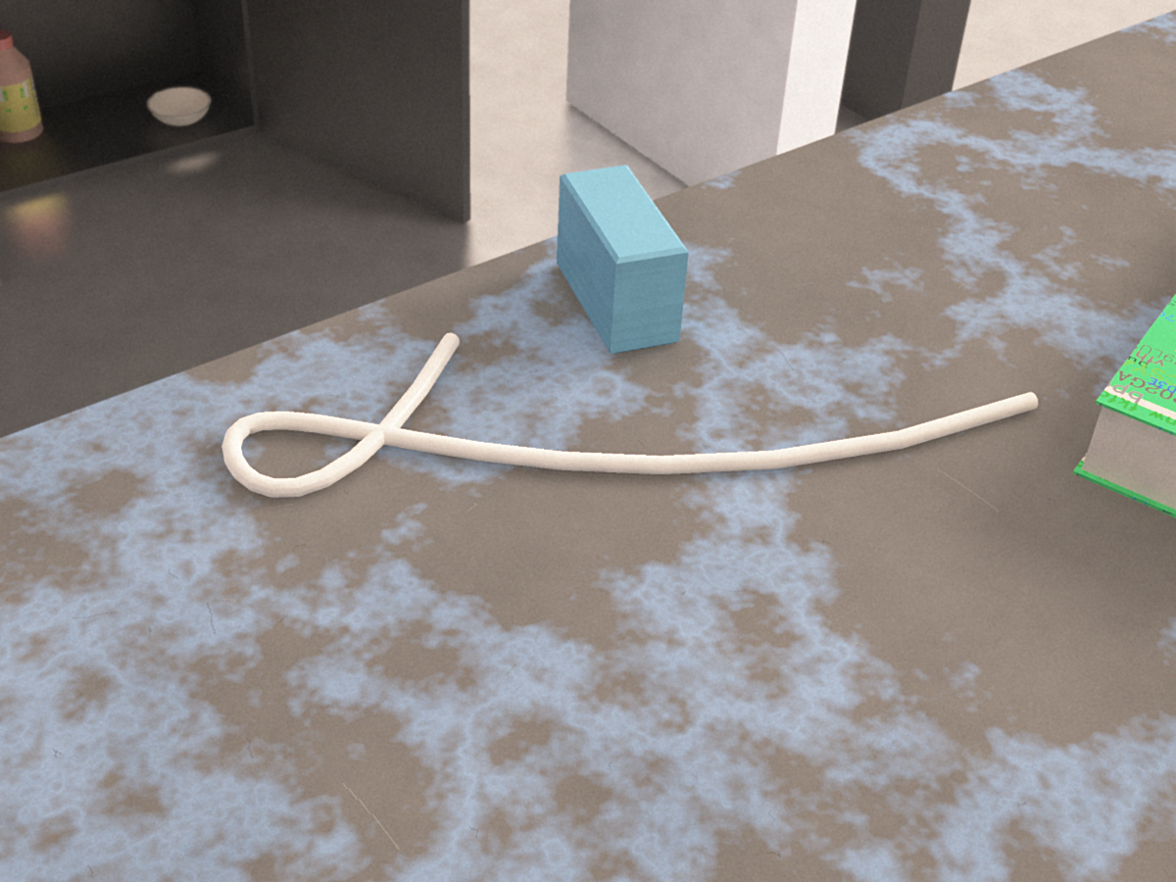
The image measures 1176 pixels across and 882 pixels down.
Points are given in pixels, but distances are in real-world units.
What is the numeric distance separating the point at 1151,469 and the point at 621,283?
148 millimetres

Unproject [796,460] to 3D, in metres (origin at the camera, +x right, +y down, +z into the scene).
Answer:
(0.055, 0.005, 0.412)

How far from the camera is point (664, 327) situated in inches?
17.63

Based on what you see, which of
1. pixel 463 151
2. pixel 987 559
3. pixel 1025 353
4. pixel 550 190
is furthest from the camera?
pixel 550 190

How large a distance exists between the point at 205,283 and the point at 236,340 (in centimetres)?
12.1

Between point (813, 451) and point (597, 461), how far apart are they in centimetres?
5.8

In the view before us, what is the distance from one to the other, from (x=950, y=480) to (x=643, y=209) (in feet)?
0.380

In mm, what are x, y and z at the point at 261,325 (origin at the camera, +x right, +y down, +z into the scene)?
(-368, -130, 1763)

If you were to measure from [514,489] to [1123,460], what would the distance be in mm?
159

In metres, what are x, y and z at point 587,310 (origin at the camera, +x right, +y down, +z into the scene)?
(0.000, -0.038, 0.460)

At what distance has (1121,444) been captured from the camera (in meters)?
0.406

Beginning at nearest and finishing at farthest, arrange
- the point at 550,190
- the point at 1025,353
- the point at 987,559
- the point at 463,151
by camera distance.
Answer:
the point at 987,559, the point at 1025,353, the point at 463,151, the point at 550,190

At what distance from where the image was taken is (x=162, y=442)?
411mm

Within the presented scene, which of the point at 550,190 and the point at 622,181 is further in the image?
the point at 550,190

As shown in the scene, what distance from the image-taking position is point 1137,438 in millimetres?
402

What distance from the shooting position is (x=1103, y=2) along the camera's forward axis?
253.3 cm

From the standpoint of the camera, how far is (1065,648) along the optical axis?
369mm

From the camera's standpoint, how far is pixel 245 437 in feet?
1.352

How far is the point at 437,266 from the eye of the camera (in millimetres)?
1870

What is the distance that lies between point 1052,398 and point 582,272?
0.139 m

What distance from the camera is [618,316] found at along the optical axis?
0.439 meters

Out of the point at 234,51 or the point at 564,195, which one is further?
the point at 234,51

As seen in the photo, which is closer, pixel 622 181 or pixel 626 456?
pixel 626 456
